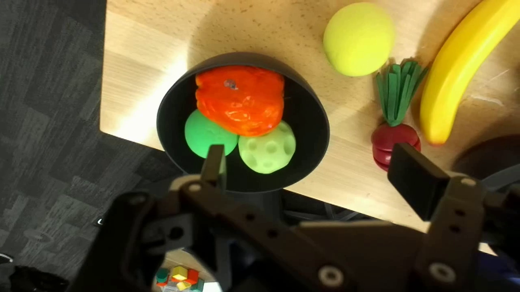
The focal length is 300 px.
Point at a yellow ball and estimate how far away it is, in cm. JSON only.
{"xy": [359, 38], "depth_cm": 23.3}
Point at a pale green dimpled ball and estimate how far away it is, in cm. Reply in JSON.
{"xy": [267, 148], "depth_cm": 30.0}
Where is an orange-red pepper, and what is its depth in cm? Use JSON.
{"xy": [241, 99], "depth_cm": 25.8}
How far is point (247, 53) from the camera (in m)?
0.267
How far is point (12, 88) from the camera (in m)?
1.407
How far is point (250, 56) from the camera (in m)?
0.258
